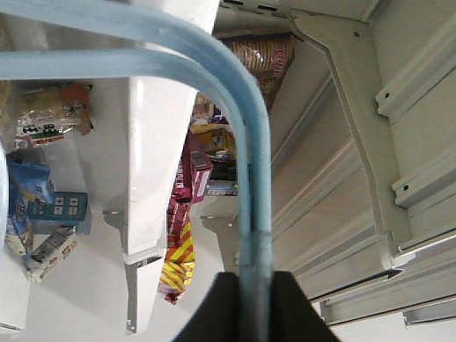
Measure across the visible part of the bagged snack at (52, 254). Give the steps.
Actual size ~ 6.6 cm
Opposite edges: (42, 243), (59, 261)
Size in pixels = sqrt((59 - 42)**2 + (261 - 243)**2) = 25 px
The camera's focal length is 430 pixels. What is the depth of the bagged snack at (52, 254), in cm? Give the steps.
Distance = focal length * actual size / size in pixels = 430 * 6.6 / 25 = 113.5 cm
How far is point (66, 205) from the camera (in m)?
1.099
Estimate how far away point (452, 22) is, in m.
0.408
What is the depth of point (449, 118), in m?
0.434
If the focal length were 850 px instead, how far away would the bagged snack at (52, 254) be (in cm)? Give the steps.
Distance = focal length * actual size / size in pixels = 850 * 6.6 / 25 = 224.4 cm
